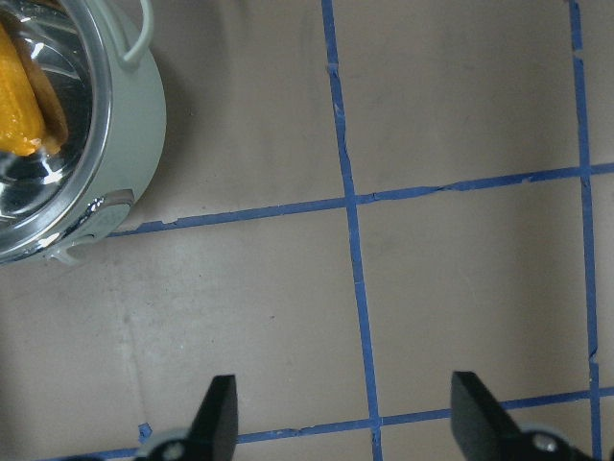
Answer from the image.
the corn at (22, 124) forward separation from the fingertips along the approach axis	0.20 m.
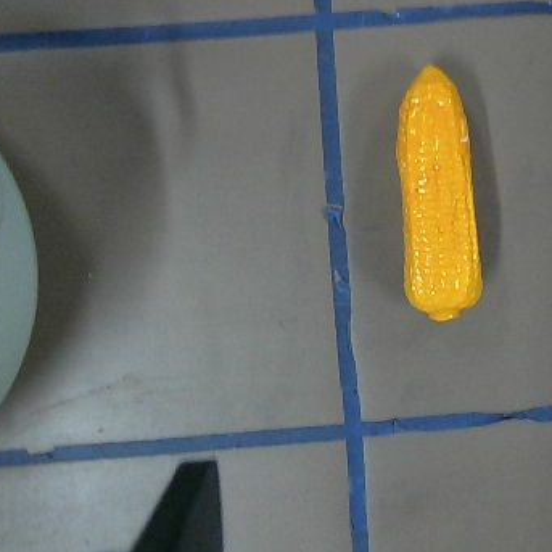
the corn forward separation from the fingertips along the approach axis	0.24 m.
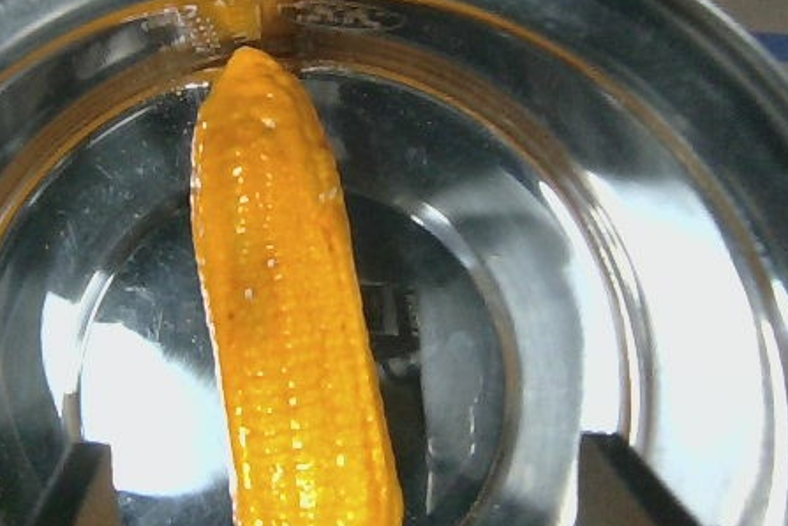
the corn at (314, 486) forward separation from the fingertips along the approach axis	0.04 m.
